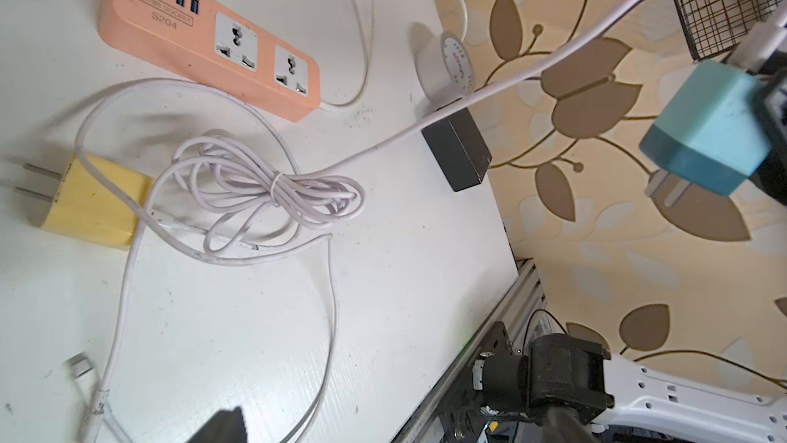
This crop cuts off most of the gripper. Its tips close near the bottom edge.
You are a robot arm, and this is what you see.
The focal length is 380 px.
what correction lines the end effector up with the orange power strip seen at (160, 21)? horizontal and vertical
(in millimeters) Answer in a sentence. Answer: The horizontal and vertical correction to target the orange power strip is 152 mm to the left and 80 mm up.
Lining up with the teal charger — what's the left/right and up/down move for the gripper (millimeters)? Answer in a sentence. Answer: The in-plane displacement between the gripper axis and the teal charger amounts to 143 mm to the right and 37 mm up.
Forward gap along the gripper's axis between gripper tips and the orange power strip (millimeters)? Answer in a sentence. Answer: The forward distance from the fingertips along the gripper's pointing direction to the orange power strip is 214 mm.
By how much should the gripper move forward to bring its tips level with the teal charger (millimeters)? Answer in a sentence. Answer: For the fingertips to be even with the teal charger, the arm must advance 108 mm.
